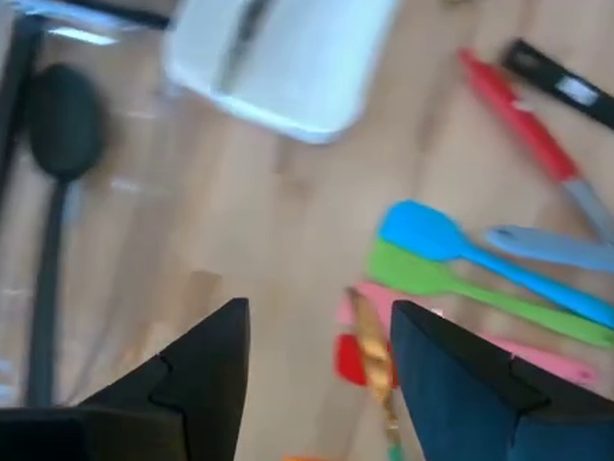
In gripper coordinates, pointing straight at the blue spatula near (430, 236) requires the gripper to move down.
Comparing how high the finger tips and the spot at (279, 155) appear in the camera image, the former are lower.
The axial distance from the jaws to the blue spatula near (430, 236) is 9.7 in.
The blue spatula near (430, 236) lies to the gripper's right.
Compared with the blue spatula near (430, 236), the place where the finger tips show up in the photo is lower.
